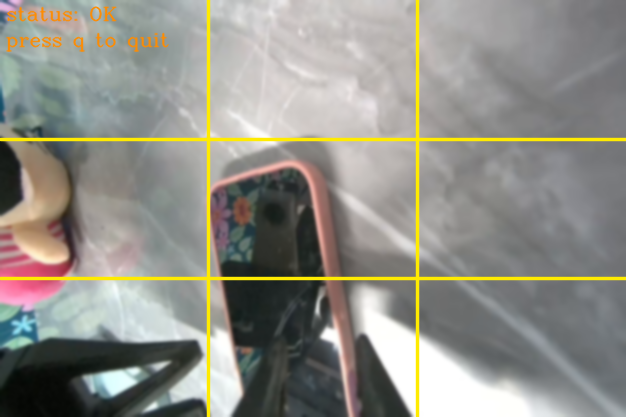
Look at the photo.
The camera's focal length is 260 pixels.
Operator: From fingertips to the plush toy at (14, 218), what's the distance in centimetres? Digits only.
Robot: 33.4
